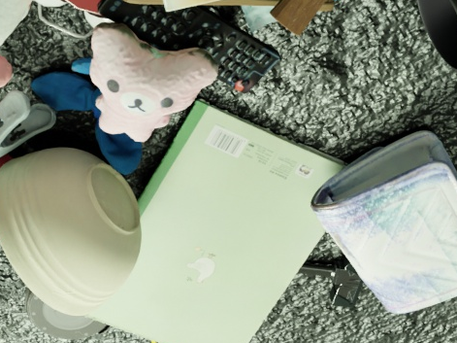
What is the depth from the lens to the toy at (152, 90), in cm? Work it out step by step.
Opposite edges: (87, 74), (217, 74)
True size parallel to the image plane ~ 9.9 cm
Apparent size = 217 - 87 = 130 px
Focal length ~ 890 px
Distance from the camera = focal length * true size / apparent size = 890 * 9.9 / 130 = 67.8 cm
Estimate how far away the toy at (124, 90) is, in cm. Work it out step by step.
Opposite edges: (204, 51), (104, 158)
True size parallel to the image plane ~ 12.3 cm
Apparent size = sqrt((204 - 104)**2 + (158 - 51)**2) = 146 px
Distance from the camera = focal length * true size / apparent size = 890 * 12.3 / 146 = 75.0 cm
